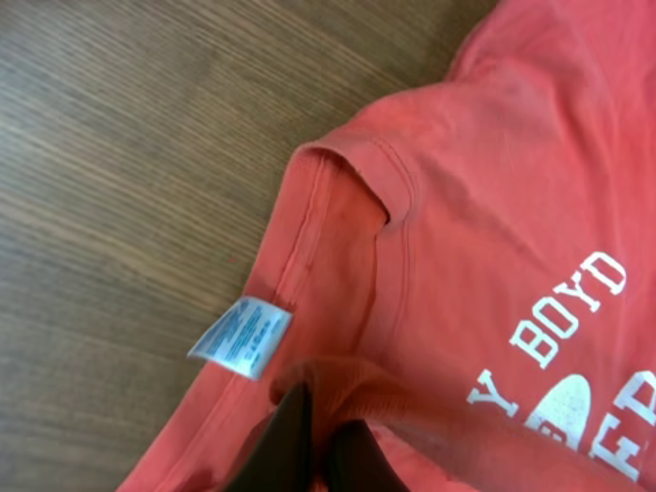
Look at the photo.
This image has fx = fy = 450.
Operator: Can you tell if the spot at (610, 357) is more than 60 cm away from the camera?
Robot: nope
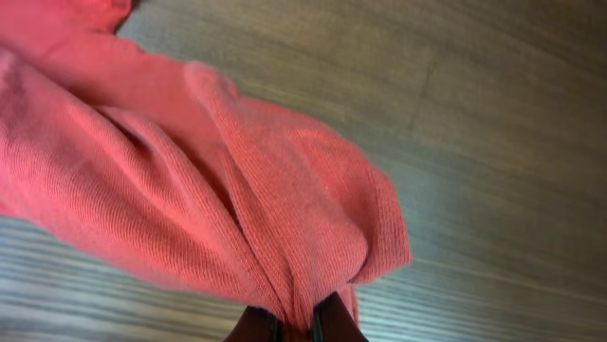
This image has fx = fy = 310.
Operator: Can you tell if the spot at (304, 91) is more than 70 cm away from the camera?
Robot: nope
